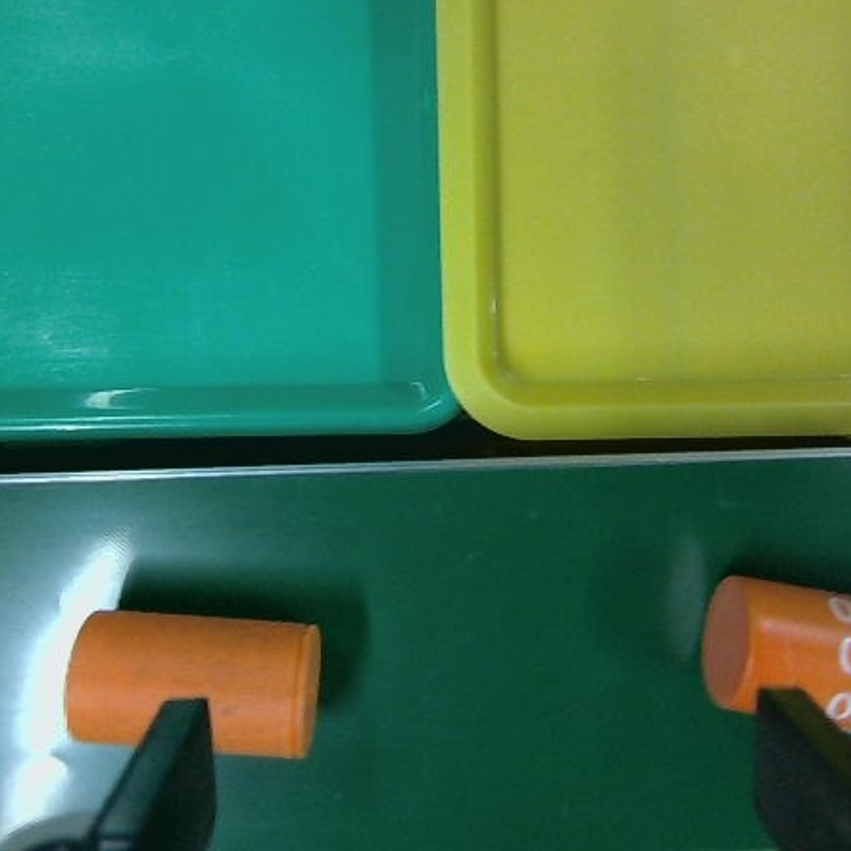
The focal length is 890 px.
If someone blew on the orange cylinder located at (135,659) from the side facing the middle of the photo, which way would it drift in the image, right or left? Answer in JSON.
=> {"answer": "left"}
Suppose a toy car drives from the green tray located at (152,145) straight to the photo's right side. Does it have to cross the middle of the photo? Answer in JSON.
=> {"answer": "yes"}
